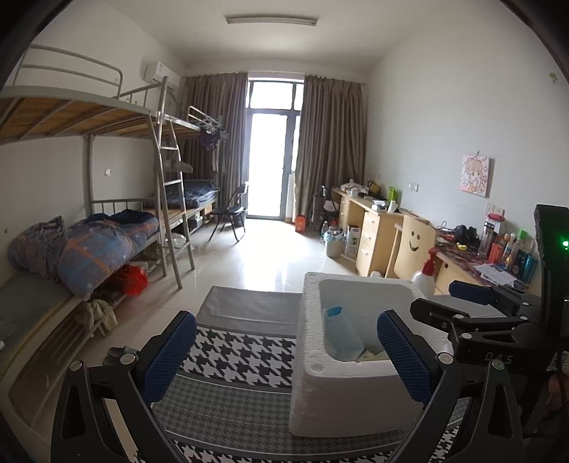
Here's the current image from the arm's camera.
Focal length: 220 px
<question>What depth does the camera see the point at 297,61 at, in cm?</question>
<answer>It's 282.4 centimetres away.</answer>
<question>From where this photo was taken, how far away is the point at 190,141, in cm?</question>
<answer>Maybe 328.7 centimetres.</answer>
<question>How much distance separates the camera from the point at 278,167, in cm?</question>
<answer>Its depth is about 369.1 centimetres.</answer>
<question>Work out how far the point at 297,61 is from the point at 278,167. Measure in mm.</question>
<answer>They're about 2092 millimetres apart.</answer>
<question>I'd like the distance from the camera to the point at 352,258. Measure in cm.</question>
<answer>I'd estimate 264.4 centimetres.</answer>
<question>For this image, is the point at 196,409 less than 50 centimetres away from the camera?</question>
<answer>Yes</answer>
